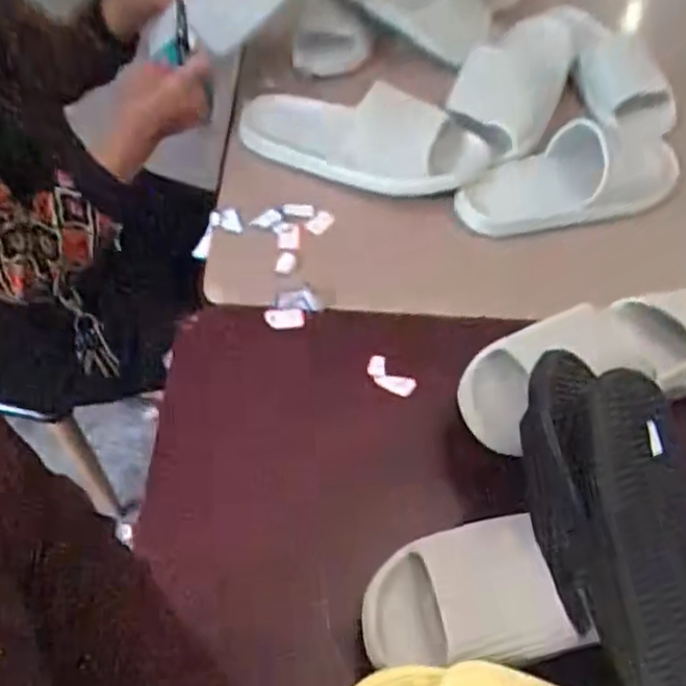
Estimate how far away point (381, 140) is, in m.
0.762
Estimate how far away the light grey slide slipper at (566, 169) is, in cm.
81.6
